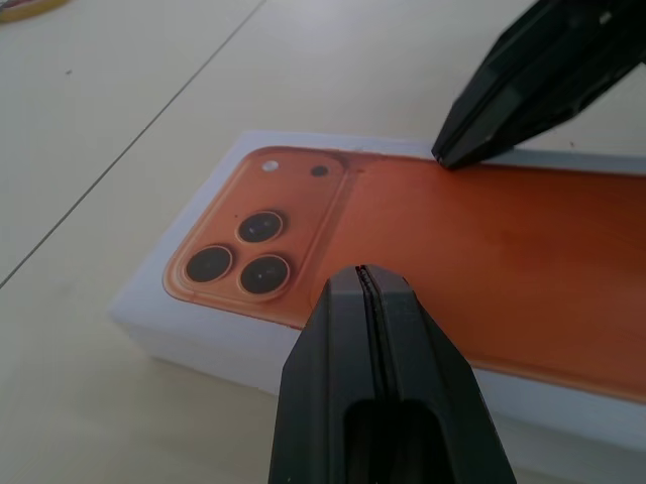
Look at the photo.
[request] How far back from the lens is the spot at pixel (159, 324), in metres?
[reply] 0.114 metres
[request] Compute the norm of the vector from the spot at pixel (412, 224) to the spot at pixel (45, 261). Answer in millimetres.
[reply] 156 millimetres
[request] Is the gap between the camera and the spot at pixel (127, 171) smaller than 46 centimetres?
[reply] yes
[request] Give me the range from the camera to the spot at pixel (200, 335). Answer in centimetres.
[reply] 11.0 centimetres
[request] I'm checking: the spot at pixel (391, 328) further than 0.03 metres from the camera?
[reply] yes
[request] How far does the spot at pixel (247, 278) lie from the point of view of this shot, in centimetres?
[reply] 11.6 centimetres
